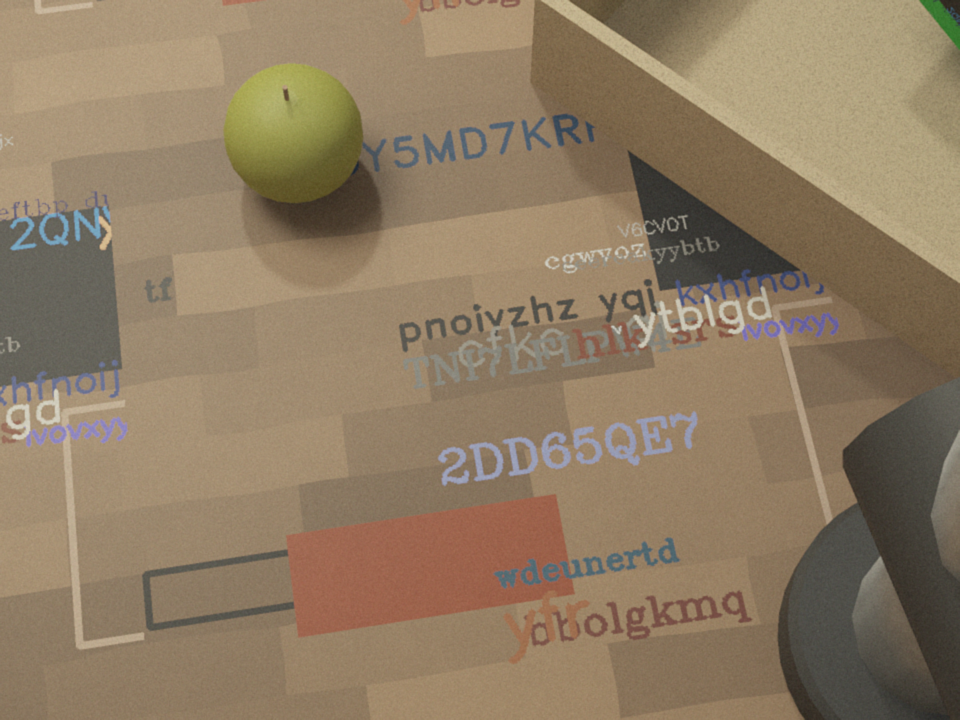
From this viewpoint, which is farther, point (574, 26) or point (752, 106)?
point (752, 106)

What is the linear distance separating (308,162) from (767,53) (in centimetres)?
25.6

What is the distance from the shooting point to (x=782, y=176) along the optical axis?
76.8 cm

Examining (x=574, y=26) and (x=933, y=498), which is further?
(x=574, y=26)

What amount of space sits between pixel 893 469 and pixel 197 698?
329mm

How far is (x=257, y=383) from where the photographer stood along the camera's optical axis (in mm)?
796

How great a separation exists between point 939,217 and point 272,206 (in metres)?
0.34

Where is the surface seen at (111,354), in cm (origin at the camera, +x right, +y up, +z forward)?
(-17.9, 0.3, 80.2)

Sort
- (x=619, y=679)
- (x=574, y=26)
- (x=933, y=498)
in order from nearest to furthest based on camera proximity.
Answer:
(x=933, y=498)
(x=619, y=679)
(x=574, y=26)

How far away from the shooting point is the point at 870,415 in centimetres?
79.0

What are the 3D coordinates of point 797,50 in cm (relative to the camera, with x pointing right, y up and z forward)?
(16.7, 16.3, 87.0)

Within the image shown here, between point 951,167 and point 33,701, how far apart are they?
1.695 feet

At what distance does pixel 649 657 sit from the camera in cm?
74.3

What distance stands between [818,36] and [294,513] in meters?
0.38

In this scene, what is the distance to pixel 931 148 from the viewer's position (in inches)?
33.32

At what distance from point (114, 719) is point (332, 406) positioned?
0.17m

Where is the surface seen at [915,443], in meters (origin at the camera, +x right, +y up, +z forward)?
(0.154, -0.030, 0.583)

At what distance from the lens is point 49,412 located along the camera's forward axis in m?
0.79

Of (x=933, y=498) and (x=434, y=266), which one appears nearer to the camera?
(x=933, y=498)

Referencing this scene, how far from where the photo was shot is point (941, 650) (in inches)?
22.82

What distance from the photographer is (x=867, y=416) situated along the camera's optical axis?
2.593ft

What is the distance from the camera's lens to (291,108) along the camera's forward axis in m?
0.79

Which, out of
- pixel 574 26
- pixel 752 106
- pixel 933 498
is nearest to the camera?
pixel 933 498
